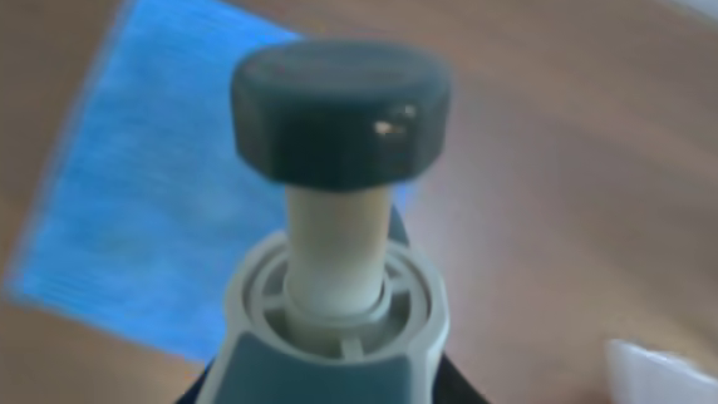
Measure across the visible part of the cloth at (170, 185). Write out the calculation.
Physical size ≈ 30.1 cm
Edge pixels: (112, 330), (242, 12)
Apparent size = √((242 − 112)² + (330 − 12)²) = 344 px
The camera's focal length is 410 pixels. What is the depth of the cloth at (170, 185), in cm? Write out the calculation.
Distance from the camera = focal length × physical size ÷ apparent size = 410 × 30.1 ÷ 344 = 35.9 cm
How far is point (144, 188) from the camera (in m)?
0.352
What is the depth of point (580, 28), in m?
0.384
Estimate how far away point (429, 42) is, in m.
0.372
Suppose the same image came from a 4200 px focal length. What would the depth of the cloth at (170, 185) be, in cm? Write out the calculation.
Distance from the camera = focal length × physical size ÷ apparent size = 4200 × 30.1 ÷ 344 = 367.5 cm
